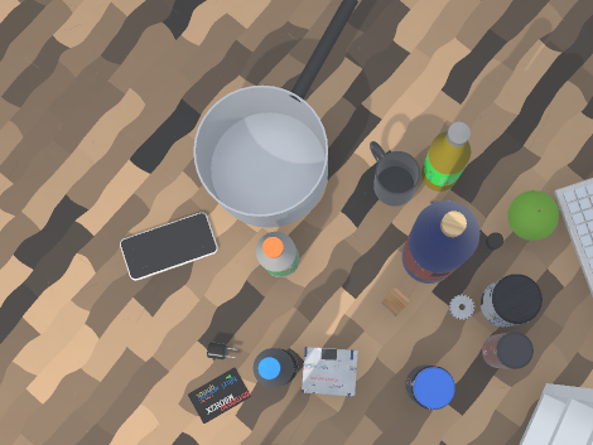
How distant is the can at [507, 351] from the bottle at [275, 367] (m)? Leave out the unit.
0.3
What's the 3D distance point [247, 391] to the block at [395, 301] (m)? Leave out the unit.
0.3
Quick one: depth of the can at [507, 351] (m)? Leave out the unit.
1.1
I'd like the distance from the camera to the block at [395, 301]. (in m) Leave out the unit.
1.2
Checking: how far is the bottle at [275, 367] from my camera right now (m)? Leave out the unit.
1.1
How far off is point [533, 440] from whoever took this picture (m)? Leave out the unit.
1.2
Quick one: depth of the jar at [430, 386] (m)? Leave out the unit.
1.1
